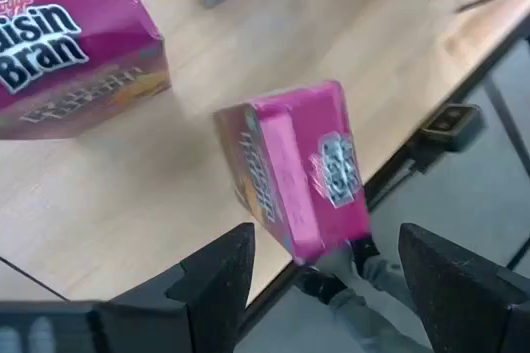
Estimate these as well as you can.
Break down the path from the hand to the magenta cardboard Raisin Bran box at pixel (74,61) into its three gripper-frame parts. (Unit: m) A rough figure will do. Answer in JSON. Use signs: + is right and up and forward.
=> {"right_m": -0.08, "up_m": 0.06, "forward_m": 0.01}
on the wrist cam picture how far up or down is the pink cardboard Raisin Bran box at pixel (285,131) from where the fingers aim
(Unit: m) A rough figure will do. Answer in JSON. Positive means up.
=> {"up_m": 0.03}
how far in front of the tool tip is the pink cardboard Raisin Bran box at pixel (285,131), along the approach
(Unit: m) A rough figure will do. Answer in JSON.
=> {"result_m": 0.03}
